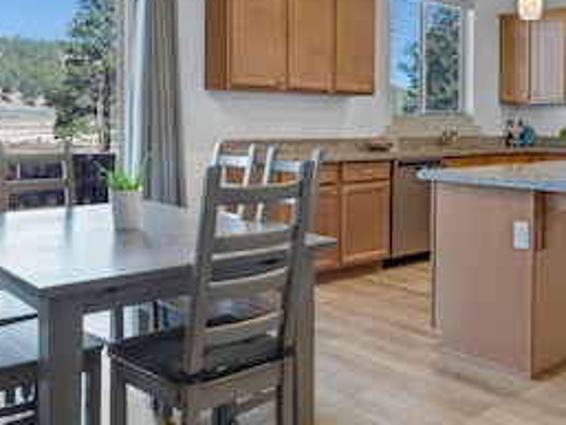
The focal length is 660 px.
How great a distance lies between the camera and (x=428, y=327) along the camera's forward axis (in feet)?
13.1

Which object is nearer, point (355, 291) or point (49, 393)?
point (49, 393)

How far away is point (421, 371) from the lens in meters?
3.33

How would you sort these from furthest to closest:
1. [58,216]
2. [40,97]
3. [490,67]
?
[490,67] → [40,97] → [58,216]

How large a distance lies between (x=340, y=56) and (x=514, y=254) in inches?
108

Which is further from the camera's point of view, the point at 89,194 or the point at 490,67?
the point at 490,67

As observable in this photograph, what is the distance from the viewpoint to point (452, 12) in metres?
6.74

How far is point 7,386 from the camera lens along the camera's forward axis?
2.27 m

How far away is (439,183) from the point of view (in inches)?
140

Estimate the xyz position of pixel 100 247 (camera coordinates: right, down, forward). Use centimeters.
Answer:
(-60, 10, 246)

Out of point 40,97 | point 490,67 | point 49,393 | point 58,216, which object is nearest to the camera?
point 49,393

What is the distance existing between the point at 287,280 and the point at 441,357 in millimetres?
1645

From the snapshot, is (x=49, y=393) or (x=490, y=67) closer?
(x=49, y=393)

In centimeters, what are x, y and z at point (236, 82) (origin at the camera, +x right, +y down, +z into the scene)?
(-31, -95, 484)

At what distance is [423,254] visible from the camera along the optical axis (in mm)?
5771

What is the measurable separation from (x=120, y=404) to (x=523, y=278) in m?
1.86

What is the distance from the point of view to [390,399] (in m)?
3.03

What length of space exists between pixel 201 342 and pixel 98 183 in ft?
9.83

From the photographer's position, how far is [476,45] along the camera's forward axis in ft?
22.5

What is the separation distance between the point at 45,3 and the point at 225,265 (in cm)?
323

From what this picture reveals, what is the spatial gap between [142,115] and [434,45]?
133 inches

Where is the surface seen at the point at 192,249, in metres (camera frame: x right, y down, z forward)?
(-0.28, 0.11, 2.35)

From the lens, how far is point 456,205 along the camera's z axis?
345 centimetres
